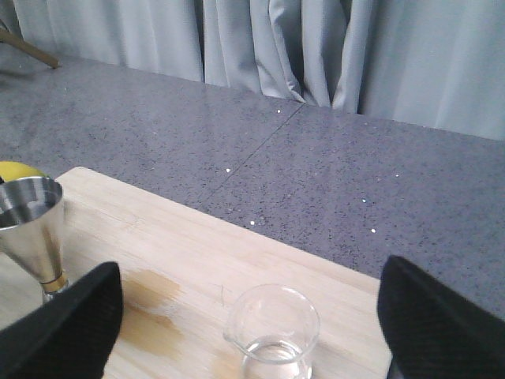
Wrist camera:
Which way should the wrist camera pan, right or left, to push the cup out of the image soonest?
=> right
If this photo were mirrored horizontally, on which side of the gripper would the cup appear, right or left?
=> right
